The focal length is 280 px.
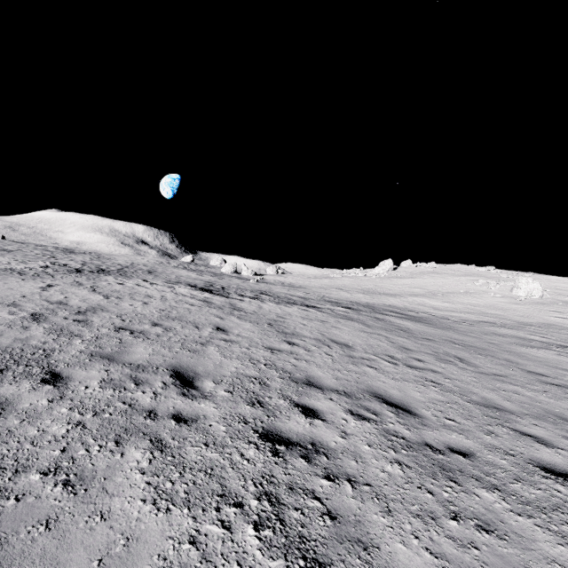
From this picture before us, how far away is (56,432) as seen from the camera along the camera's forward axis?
3.30 meters

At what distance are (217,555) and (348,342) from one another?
8.35 metres

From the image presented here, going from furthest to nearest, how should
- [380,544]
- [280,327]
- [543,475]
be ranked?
[280,327]
[543,475]
[380,544]

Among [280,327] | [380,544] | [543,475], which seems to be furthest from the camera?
[280,327]

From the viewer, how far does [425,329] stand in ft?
49.7

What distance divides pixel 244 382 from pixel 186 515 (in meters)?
2.99

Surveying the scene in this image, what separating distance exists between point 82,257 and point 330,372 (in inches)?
1565

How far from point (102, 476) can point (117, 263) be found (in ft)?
127

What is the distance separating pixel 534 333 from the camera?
59.3 feet

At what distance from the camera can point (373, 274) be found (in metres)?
51.6

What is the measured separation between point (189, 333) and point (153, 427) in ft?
15.4

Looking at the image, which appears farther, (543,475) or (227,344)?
(227,344)

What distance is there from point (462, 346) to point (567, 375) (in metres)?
3.19

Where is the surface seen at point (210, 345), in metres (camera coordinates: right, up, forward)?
(-1.91, -1.61, 7.43)

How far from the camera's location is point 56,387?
4.27 m

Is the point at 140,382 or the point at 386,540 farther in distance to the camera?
the point at 140,382

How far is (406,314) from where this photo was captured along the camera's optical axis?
67.8 ft

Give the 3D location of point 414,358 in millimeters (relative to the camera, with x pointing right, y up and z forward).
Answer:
(4256, -2410, 9234)

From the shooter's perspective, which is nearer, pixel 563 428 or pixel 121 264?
pixel 563 428

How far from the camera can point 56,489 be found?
2.57m

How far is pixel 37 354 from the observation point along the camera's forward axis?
5293mm

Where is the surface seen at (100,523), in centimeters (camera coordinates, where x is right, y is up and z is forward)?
(-151, -197, 233)

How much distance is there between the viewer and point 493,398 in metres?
6.73
